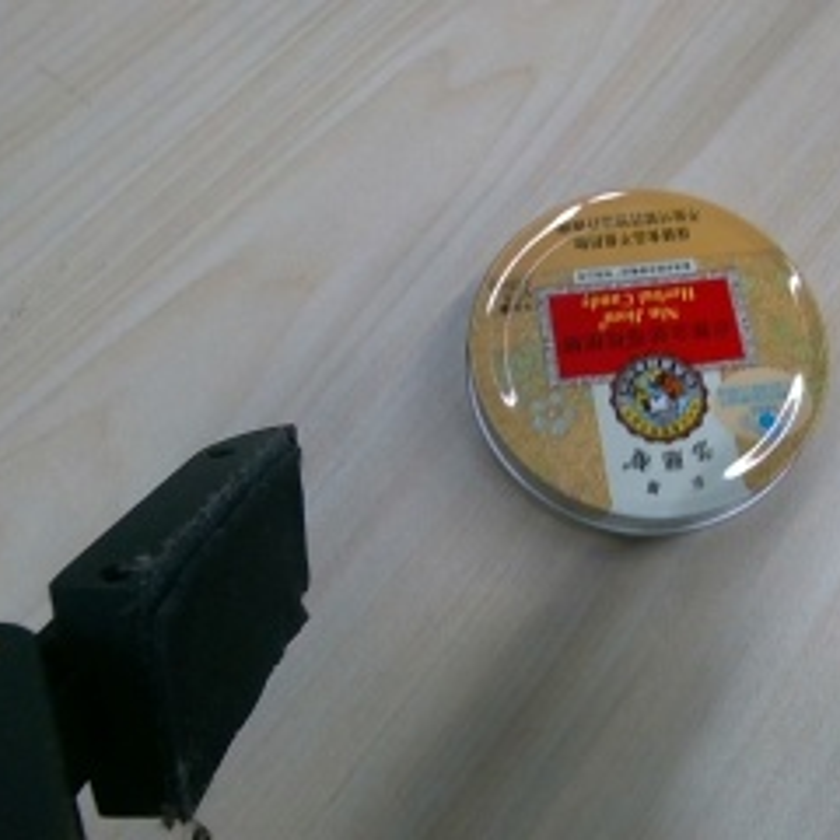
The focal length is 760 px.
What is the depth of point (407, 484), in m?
0.161
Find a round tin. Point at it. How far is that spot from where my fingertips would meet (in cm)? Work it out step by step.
Where the fingertips would meet: at (600, 470), depth ≈ 11.4 cm
Round tin: at (652, 348), depth ≈ 14.7 cm
Ahead = object depth - fingertip depth = 14.7 - 11.4 = 3.3 cm
Right of the fingertips ≈ 1.3 cm
Down from the fingertips ≈ -2.1 cm
Total distance = sqrt(ahead^2 + right^2 + down^2) = sqrt(3.3^2 + 1.3^2 + (-2.1)^2) = 4.1 cm
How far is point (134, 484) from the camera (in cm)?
15.9
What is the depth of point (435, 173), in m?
0.187
